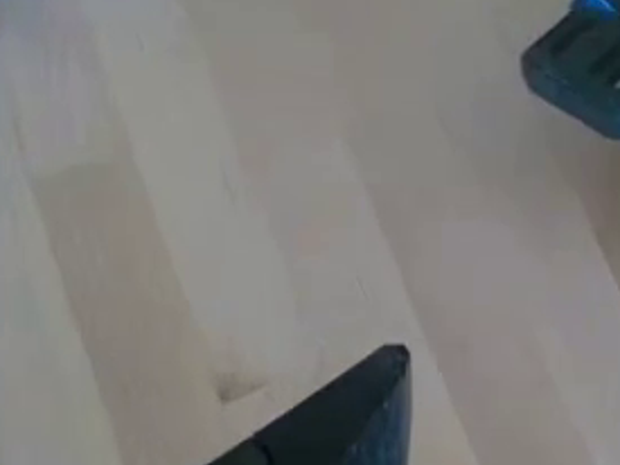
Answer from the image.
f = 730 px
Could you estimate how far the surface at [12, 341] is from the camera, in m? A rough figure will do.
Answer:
0.35 meters
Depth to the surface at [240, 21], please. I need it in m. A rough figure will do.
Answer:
0.38 meters
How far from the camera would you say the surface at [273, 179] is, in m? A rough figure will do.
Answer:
0.36 meters
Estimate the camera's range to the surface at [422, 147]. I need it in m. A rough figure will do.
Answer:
0.35 meters
